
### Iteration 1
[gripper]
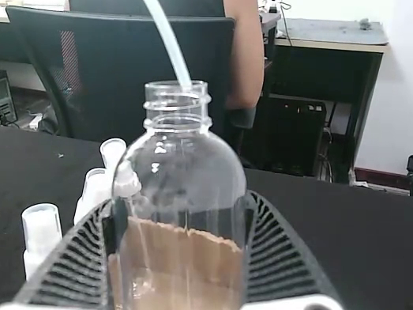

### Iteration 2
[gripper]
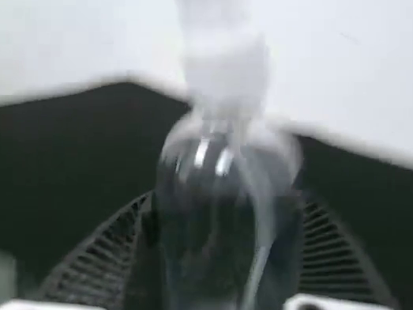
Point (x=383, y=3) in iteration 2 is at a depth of 29 cm.
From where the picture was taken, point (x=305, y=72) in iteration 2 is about 36 cm away.
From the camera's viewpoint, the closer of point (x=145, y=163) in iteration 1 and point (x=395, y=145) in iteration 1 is point (x=145, y=163) in iteration 1.
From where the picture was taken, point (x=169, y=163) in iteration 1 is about 11 cm away.
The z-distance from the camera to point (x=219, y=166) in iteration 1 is 12 cm.
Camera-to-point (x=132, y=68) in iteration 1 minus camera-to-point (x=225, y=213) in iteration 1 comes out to 56 cm.
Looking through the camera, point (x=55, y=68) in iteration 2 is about 61 cm away.
